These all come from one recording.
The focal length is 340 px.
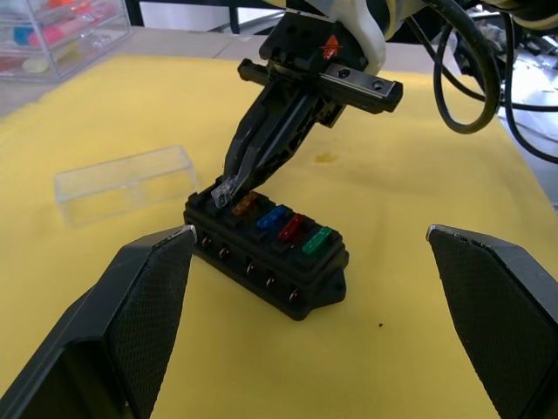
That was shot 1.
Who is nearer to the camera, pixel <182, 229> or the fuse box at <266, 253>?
Pixel <182, 229>.

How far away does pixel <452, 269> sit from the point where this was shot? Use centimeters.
8.9 centimetres.

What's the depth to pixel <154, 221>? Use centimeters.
22.9 centimetres.

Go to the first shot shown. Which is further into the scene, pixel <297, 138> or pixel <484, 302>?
Pixel <297, 138>.

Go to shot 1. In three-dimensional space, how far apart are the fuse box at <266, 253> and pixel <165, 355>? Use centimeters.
9.4 centimetres.

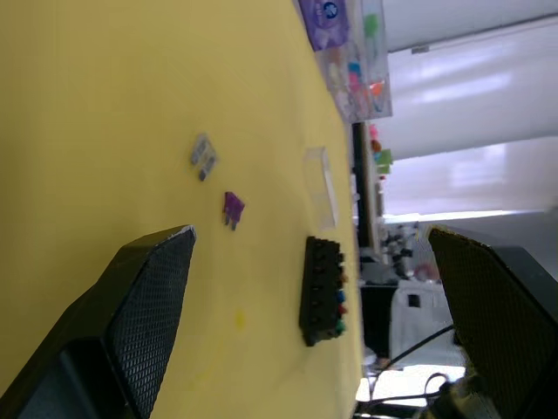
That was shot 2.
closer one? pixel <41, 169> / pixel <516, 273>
Pixel <516, 273>.

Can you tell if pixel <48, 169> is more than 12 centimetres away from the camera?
No.

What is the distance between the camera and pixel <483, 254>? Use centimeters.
7.4 centimetres.

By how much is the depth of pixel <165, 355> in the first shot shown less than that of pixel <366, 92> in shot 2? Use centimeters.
65.6 centimetres.

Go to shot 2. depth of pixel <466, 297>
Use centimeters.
8.1 centimetres.

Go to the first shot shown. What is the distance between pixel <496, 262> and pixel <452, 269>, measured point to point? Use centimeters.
1.9 centimetres.

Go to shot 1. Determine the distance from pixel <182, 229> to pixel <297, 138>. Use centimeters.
11.7 centimetres.

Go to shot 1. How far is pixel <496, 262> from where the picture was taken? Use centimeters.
7.1 centimetres.

